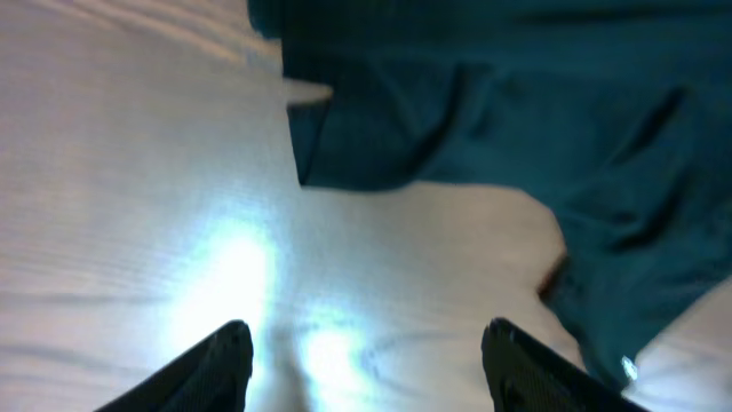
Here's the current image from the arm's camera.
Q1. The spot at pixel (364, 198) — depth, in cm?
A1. 29.0 centimetres

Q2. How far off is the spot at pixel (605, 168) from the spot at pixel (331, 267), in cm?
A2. 25.0 centimetres

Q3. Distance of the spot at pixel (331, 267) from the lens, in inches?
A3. 11.7 inches

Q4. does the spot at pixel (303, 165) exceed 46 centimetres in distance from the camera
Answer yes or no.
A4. no

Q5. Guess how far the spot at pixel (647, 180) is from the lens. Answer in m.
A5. 0.330 metres

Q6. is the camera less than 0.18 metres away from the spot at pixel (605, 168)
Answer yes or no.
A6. no

